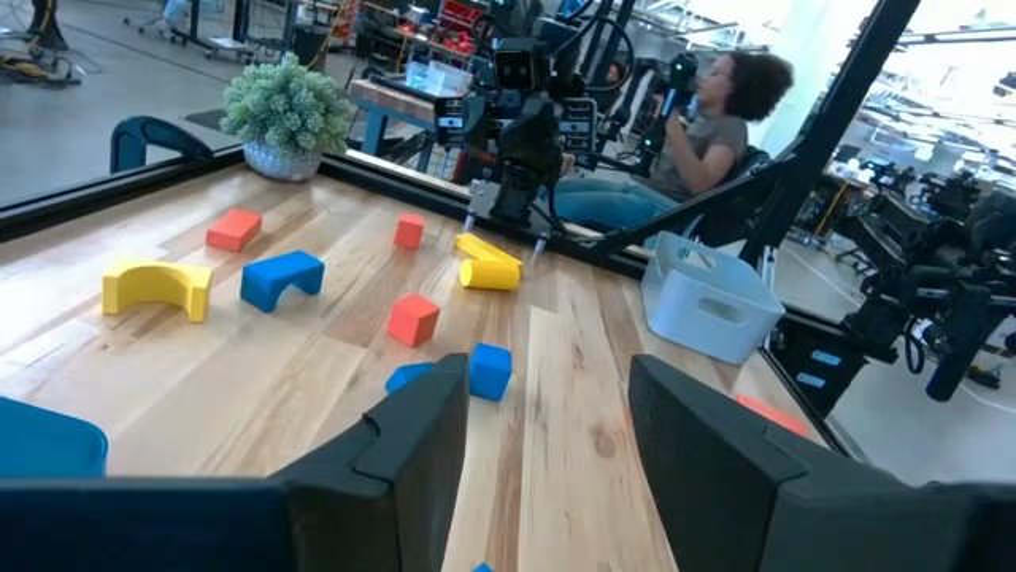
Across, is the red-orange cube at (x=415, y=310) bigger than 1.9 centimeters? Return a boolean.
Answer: True
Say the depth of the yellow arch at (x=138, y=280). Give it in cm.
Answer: 35.8
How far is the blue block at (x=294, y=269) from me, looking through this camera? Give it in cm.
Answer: 41.8
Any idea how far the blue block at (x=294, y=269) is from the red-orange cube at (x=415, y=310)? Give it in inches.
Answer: 4.1
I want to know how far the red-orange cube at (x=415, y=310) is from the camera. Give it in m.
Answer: 0.427
